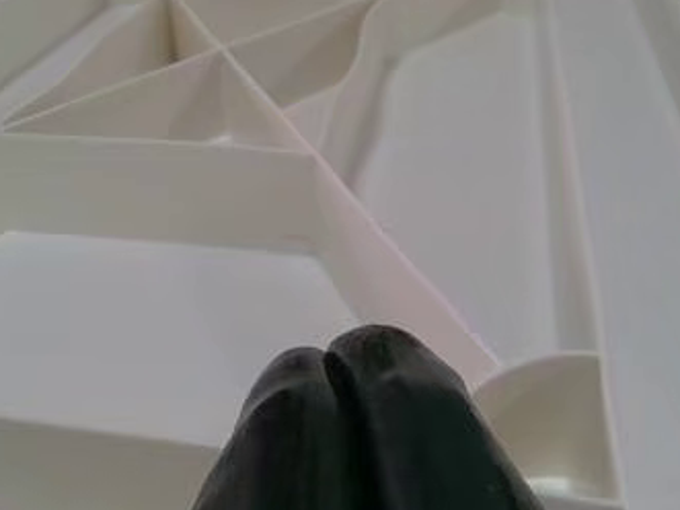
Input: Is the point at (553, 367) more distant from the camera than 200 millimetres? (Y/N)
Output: N.
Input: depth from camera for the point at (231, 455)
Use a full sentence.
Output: The camera sees the point at (231, 455) at a depth of 74 millimetres.
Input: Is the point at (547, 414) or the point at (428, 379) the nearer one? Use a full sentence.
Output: In this photo, of the point at (547, 414) and the point at (428, 379), the one closer to the camera is the point at (428, 379).
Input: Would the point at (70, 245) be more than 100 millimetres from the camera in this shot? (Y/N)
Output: Y.
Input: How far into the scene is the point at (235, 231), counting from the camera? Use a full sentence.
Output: Relative to the camera, the point at (235, 231) sits at a depth of 192 millimetres.
